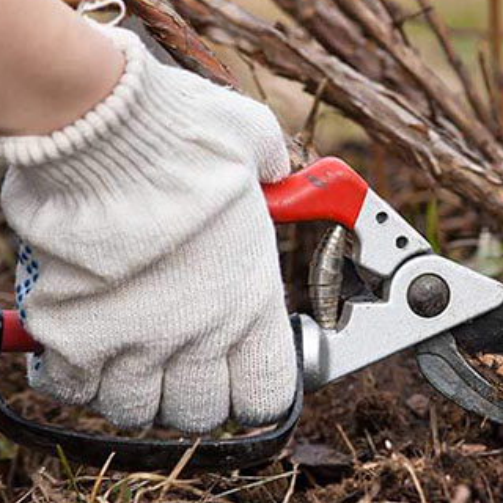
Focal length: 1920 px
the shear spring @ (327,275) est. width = 1.1 cm
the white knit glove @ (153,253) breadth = 8.6 cm
